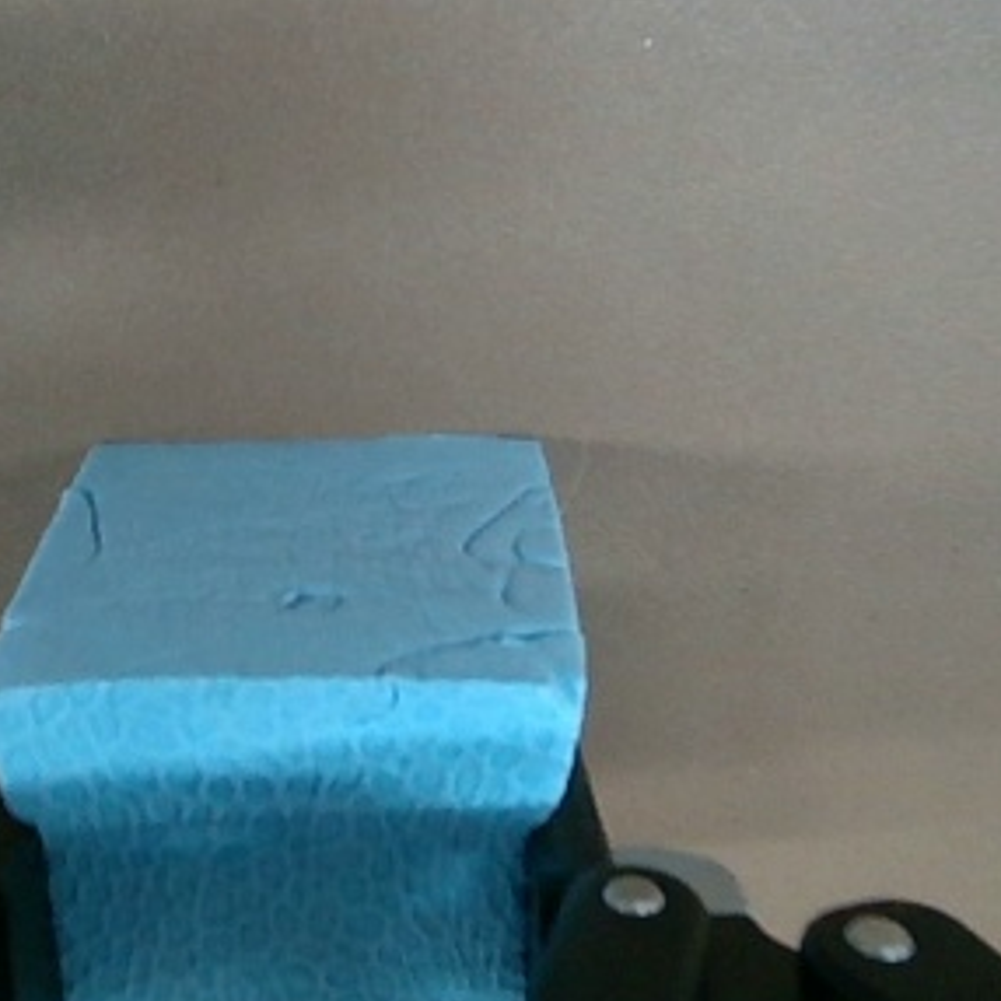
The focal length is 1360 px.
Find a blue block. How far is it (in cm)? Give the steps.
Position in the image: (281, 691)
Opposite edges: (5, 791), (561, 791)
Size in pixels = 561 - 5 = 556 px
Actual size ≈ 5.4 cm
Depth = focal length · actual size / size in pixels = 1360 · 5.4 / 556 = 13.2 cm
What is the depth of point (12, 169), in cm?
16.6
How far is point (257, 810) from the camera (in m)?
0.134
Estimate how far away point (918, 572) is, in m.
0.179
